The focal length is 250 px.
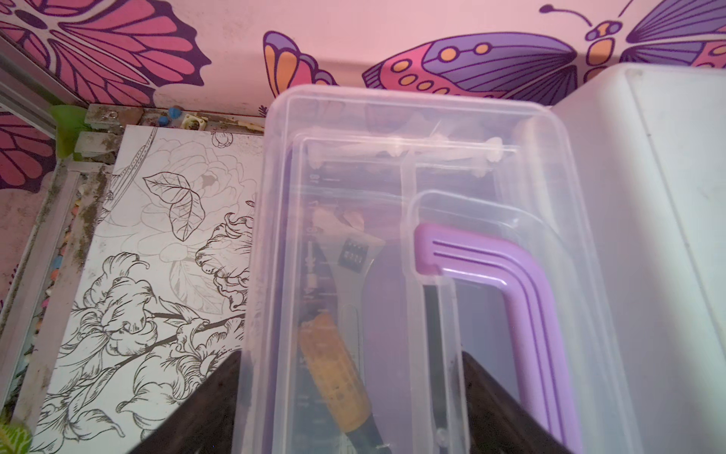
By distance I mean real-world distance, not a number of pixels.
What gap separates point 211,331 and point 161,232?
0.090m

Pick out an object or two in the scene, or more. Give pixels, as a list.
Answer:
- wrench (345, 283)
- purple handle (522, 299)

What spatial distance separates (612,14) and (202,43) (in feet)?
1.020

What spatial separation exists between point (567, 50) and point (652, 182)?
0.144 metres

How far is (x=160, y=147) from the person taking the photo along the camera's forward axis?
0.235 meters

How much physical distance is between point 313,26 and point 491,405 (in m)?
0.242

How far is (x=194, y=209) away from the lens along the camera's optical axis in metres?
0.222

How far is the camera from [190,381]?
186 millimetres

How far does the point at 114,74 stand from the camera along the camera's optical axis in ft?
0.761

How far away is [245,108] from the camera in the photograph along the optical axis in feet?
0.858

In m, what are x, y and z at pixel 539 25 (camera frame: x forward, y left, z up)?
(0.188, -0.139, 0.137)

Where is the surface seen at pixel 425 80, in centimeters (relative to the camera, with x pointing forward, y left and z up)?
(23.3, -6.6, 12.3)

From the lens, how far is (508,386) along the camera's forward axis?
0.133 meters

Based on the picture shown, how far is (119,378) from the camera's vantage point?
0.601 ft

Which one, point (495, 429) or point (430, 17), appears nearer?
point (495, 429)

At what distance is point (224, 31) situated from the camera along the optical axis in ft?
0.668

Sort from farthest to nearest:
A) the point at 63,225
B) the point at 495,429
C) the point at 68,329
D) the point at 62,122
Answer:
the point at 62,122 > the point at 63,225 > the point at 68,329 > the point at 495,429

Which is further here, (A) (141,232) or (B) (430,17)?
(A) (141,232)
